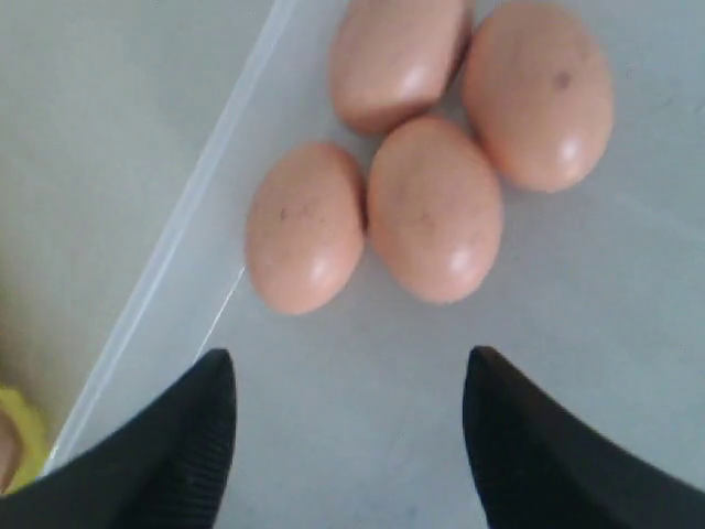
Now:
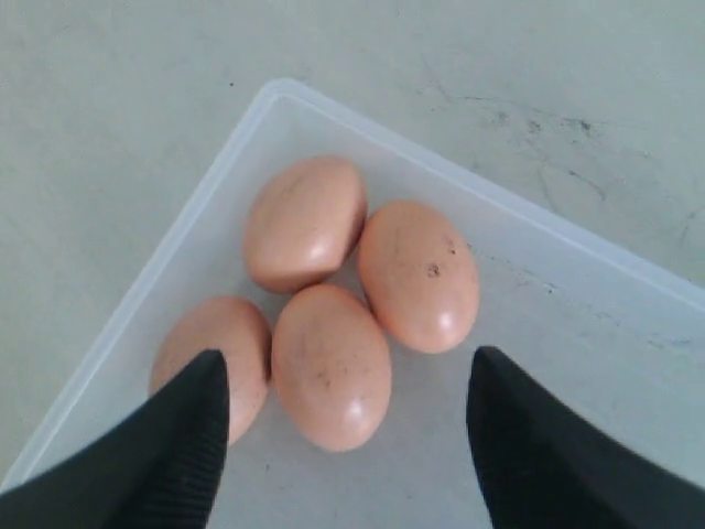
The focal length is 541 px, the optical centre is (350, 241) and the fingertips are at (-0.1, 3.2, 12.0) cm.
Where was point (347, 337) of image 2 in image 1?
[450, 177]
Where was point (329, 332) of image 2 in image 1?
[430, 173]
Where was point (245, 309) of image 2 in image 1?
[336, 155]
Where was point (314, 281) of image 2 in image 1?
[412, 114]
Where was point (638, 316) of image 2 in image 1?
out of view
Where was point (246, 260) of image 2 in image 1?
[333, 97]
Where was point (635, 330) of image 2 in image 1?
out of view
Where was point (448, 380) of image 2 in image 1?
[566, 224]
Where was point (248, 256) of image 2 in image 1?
[335, 92]
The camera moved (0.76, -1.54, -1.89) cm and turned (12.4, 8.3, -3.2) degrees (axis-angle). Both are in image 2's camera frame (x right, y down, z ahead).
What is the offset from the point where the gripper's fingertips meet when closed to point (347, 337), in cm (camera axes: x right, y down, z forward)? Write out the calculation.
In image 1: (450, 177)
Lens distortion: small
With the camera's turn undone = (450, 177) rotated by (-12.4, -8.3, 3.2) degrees = (370, 298)
Disparity in y = 298 - 337 = -39 px
Pixels from centre = 298 - 241 = 57 px
Depth = (focal length * move down - pixels from centre * move ahead) / disparity = (541 * (-1.54) - 57 * (-1.89)) / (-39) = (-833.14 - (-107.73)) / (-39) = -725.41 / (-39) = 18.6 cm
Right of the camera = (x - centre x) * depth / focal length = (347 - 350) * 18.6 / 541 = -0.1 cm
Down from the camera = (y - centre y) * depth / focal length = (337 - 241) * 18.6 / 541 = 3.3 cm
From the fingertips = (right, down, depth) - fingertips = (-0.1, 3.3, 18.6) - (-0.1, 3.2, 12.0) = (0.0, 0.1, 6.6) cm
Is that point where the fingertips would close? no
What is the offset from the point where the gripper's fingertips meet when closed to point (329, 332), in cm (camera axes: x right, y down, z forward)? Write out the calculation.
In image 1: (430, 173)
Lens distortion: small
With the camera's turn undone = (430, 173) rotated by (-12.4, -8.3, 3.2) degrees = (351, 293)
Disparity in y = 293 - 332 = -39 px
Pixels from centre = 293 - 241 = 52 px
Depth = (focal length * move down - pixels from centre * move ahead) / disparity = (541 * (-1.54) - 52 * (-1.89)) / (-39) = (-833.14 - (-98.28)) / (-39) = -734.86 / (-39) = 18.8 cm
Right of the camera = (x - centre x) * depth / focal length = (329 - 350) * 18.8 / 541 = -0.7 cm
Down from the camera = (y - centre y) * depth / focal length = (332 - 241) * 18.8 / 541 = 3.2 cm
From the fingertips = (right, down, depth) - fingertips = (-0.7, 3.2, 18.8) - (-0.1, 3.2, 12.0) = (-0.6, 0.0, 6.8) cm
Is that point where the fingertips would close? no
